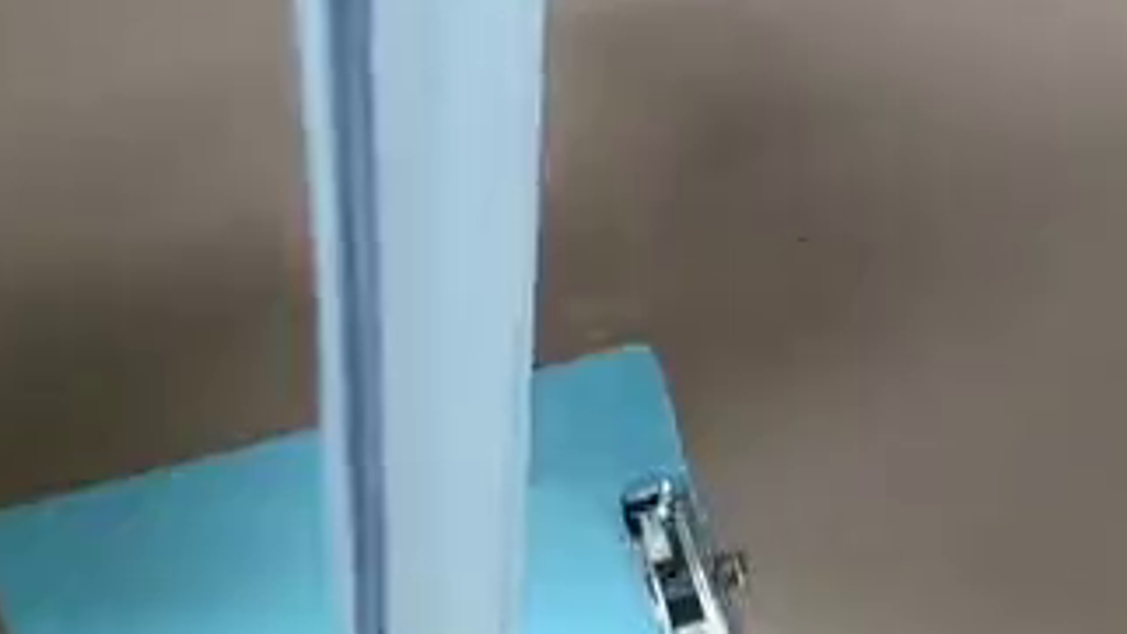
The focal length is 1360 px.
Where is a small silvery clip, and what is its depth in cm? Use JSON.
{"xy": [691, 576], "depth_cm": 57.6}
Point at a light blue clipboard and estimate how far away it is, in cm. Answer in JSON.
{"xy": [162, 597], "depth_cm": 59.2}
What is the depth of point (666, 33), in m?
0.505
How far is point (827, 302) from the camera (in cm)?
53.6
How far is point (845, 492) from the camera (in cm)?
56.3
